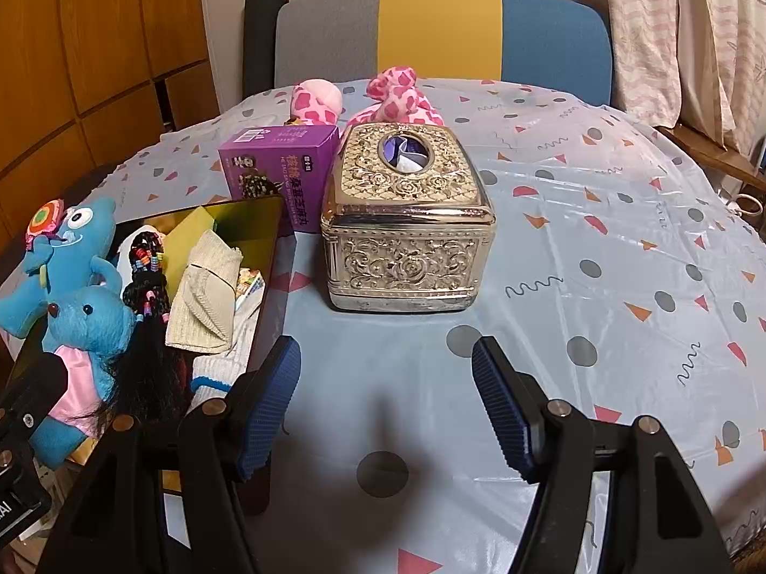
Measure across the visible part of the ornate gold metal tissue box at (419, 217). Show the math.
True size ~ 11.6 cm
Edges: (321, 217), (495, 217)
Size in the image = 495 - 321 = 174 px
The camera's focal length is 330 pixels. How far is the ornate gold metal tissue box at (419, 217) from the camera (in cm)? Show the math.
Distance = focal length * true size / size in the image = 330 * 11.6 / 174 = 22.0 cm
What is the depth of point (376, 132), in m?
0.296
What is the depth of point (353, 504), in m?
0.154
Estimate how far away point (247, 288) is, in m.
0.249
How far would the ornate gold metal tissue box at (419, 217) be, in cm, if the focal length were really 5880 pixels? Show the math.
Distance = focal length * true size / size in the image = 5880 * 11.6 / 174 = 392.0 cm
